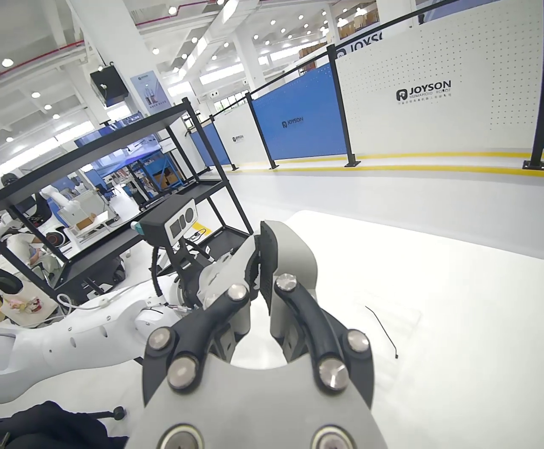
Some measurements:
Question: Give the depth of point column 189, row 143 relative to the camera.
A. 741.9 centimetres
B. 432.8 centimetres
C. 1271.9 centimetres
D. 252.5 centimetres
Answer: B. 432.8 centimetres

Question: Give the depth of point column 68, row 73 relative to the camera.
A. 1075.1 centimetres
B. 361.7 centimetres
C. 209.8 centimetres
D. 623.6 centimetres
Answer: B. 361.7 centimetres

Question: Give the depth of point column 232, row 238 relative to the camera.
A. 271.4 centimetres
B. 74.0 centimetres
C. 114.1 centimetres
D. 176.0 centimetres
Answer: C. 114.1 centimetres

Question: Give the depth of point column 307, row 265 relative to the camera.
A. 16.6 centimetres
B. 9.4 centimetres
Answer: B. 9.4 centimetres

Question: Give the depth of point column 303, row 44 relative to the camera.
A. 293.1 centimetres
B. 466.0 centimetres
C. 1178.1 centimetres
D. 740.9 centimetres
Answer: B. 466.0 centimetres

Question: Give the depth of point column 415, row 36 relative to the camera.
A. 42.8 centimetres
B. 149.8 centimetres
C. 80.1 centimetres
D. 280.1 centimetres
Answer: B. 149.8 centimetres

